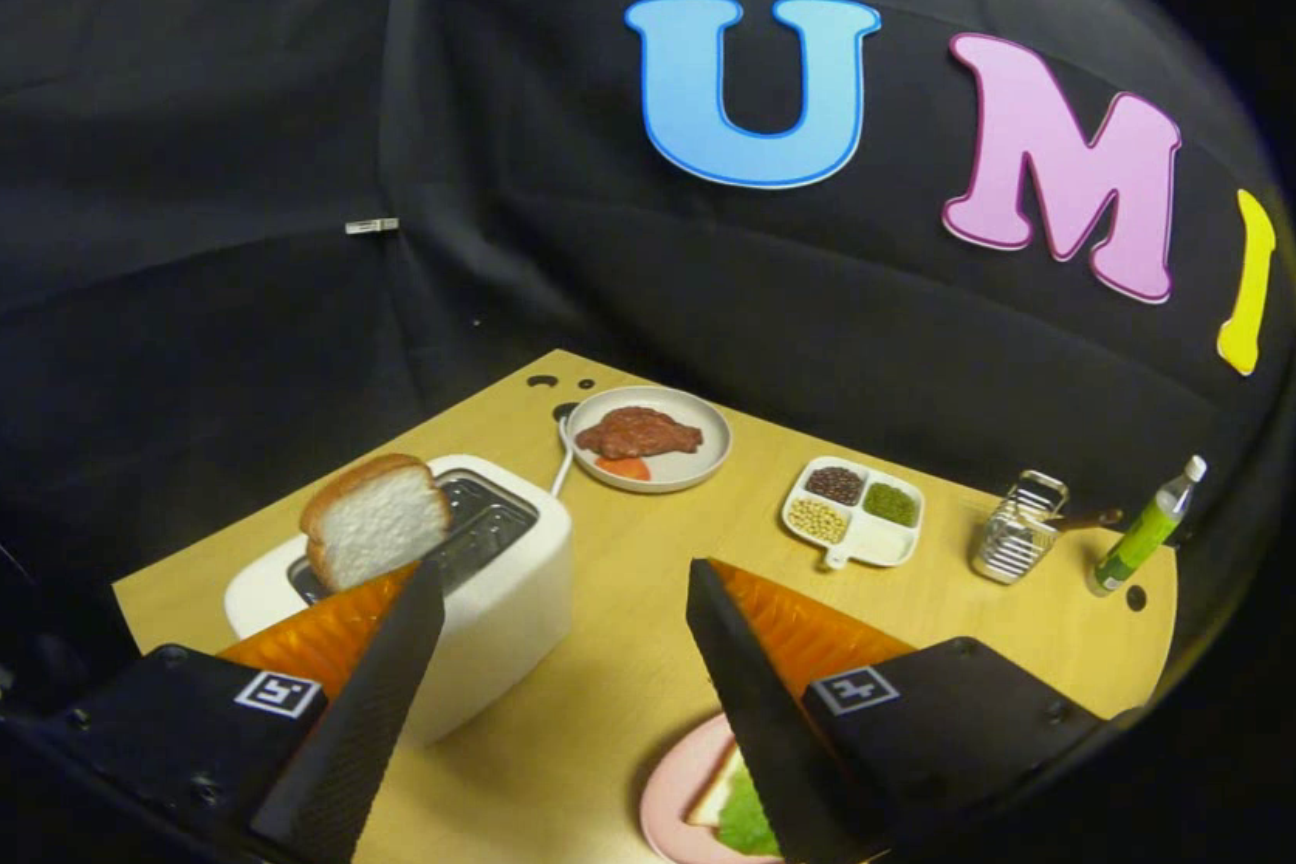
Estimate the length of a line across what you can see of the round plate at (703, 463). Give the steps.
True span ≈ 21.1 cm
Edge pixels: (562, 439), (730, 439)
Span in the image = 730 - 562 = 168 px
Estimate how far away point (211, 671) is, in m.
0.06
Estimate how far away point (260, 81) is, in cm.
58.3
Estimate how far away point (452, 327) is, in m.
0.99
